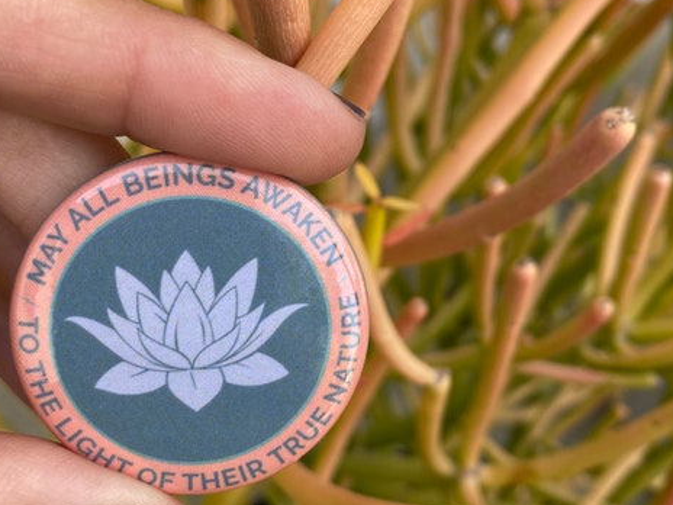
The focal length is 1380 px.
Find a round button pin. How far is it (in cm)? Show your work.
Position in the image: (189, 322)
Edges: (12, 308), (366, 337)
Size in the image = √((366 - 12)² + (337 - 308)²) = 355 px
Real size ≈ 3.8 cm
Depth = focal length × real size / size in the image = 1380 × 3.8 / 355 = 14.8 cm
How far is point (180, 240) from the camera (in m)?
0.15
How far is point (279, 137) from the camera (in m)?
0.14
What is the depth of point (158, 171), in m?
0.15
